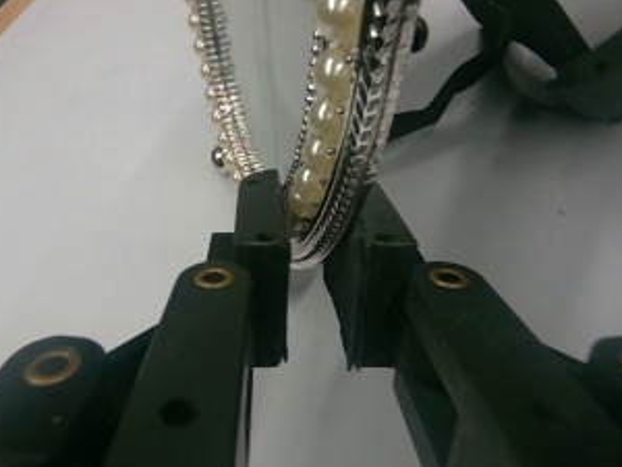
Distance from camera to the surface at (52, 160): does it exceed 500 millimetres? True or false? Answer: false
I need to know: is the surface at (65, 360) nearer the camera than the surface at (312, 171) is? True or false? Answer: true
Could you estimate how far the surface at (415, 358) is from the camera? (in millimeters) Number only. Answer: 83
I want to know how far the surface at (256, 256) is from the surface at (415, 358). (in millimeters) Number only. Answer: 34
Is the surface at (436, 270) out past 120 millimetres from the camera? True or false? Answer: false
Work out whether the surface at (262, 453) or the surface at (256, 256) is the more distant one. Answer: surface at (262, 453)
